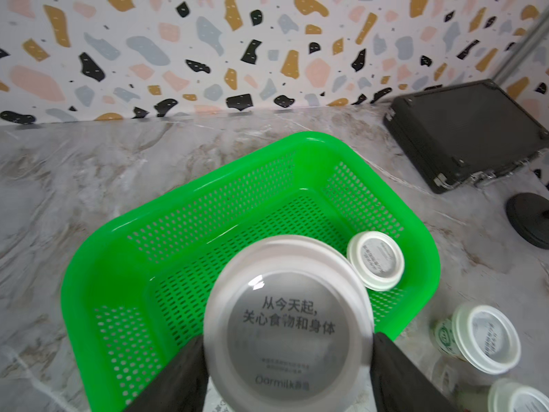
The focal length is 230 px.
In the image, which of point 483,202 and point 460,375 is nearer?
point 460,375

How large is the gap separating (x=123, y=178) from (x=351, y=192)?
37.5 centimetres

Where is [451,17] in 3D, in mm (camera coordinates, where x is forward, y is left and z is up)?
(463, -363, 360)

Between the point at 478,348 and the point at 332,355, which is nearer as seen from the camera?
the point at 332,355

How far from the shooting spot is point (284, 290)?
0.09m

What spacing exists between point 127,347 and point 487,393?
40.0cm

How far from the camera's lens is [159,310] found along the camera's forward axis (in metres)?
0.31

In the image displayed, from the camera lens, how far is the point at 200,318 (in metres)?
0.30

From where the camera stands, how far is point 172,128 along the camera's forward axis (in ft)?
1.52

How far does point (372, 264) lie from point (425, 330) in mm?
144

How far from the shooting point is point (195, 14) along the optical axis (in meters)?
0.38

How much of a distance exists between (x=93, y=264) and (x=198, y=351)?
226 mm

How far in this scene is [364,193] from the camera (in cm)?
33.3

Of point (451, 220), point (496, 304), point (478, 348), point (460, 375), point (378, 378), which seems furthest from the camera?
point (451, 220)

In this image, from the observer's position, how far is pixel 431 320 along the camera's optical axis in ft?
1.06

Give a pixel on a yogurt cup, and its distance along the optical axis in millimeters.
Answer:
(287, 331), 86 millimeters

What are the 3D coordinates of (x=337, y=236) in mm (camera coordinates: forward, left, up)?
(373, -104, -48)

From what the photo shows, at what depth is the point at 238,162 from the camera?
0.31 metres
